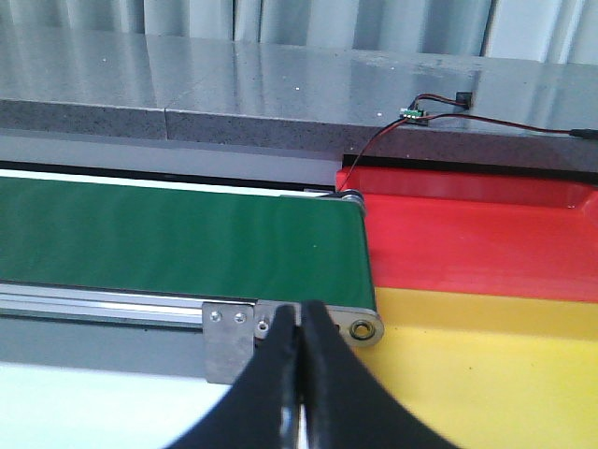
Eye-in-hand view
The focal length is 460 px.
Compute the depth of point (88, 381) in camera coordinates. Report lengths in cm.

roughly 31.5 centimetres

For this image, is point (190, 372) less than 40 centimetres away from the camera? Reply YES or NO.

YES

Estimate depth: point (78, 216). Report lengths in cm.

roughly 37.2 centimetres

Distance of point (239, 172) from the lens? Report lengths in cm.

roughly 60.2 centimetres

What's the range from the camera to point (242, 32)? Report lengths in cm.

roughly 107.7 centimetres

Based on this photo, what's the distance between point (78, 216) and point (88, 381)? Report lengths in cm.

roughly 12.9 centimetres

